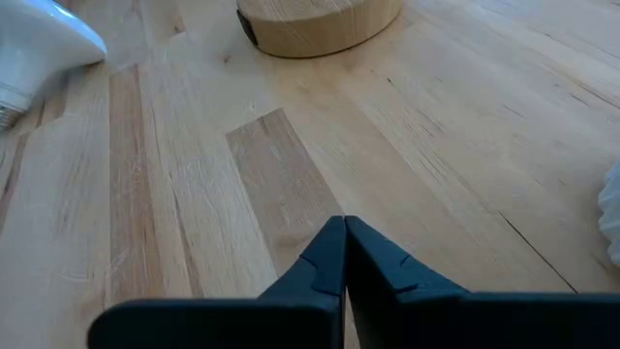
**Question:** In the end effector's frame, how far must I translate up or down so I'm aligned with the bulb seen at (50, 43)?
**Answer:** Up 6.9 cm

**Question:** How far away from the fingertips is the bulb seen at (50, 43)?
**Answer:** Approximately 33.5 cm

